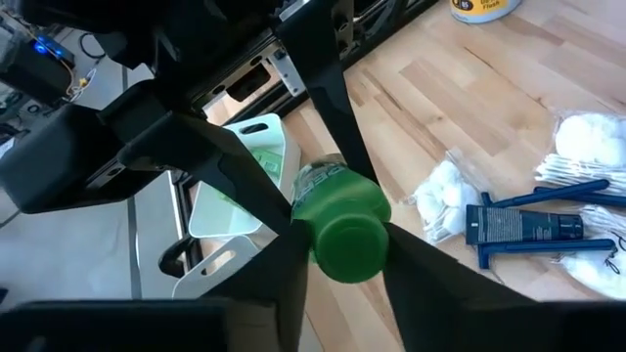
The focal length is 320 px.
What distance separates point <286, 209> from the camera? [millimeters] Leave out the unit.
135
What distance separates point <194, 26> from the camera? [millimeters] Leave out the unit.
116
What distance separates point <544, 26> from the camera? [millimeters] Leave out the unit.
438
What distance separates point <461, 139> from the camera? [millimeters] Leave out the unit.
422
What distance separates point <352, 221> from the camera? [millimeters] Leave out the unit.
90
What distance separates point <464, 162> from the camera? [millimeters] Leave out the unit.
407
